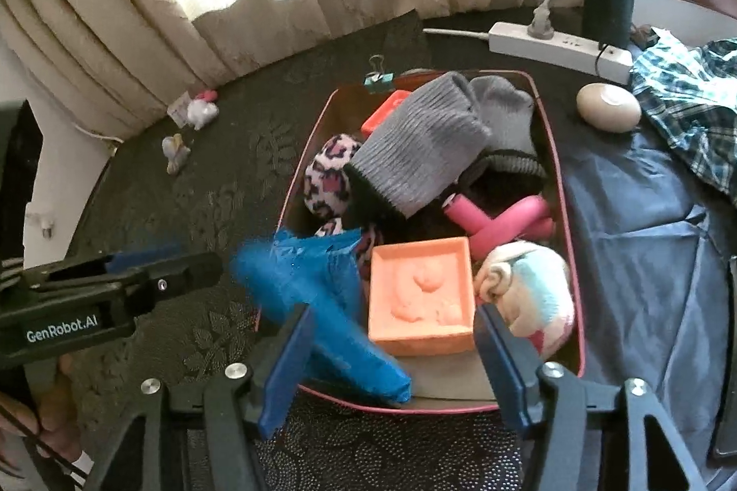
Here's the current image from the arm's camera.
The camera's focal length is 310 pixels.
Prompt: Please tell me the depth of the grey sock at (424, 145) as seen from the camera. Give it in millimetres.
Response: 161 millimetres

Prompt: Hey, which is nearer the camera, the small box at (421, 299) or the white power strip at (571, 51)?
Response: The small box

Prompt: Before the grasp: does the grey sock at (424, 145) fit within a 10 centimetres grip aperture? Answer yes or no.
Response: Yes

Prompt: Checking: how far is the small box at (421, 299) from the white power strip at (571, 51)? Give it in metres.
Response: 0.334 metres

